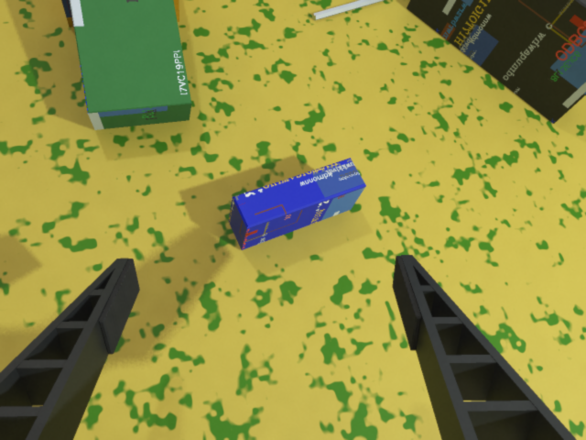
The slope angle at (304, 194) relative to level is 0°.
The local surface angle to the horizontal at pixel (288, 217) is 89°.
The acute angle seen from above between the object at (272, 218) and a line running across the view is 26°.
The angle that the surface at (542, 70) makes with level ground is 90°.
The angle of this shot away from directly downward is 27°.
